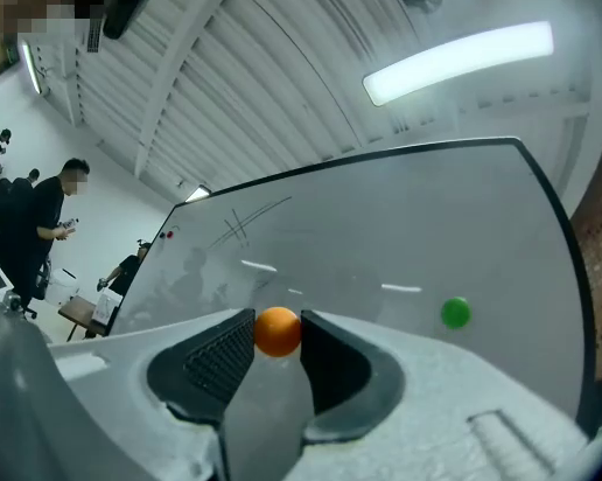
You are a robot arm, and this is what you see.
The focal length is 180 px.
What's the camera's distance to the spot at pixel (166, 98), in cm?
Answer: approx. 122.8 centimeters
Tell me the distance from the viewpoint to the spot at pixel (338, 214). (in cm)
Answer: approx. 27.9 centimeters
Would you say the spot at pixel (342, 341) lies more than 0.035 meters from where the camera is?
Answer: yep
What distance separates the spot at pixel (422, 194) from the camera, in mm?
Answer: approx. 227 millimeters
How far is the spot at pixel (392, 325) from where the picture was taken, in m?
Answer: approx. 0.174 meters
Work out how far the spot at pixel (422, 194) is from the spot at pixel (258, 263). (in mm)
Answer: approx. 282 millimeters
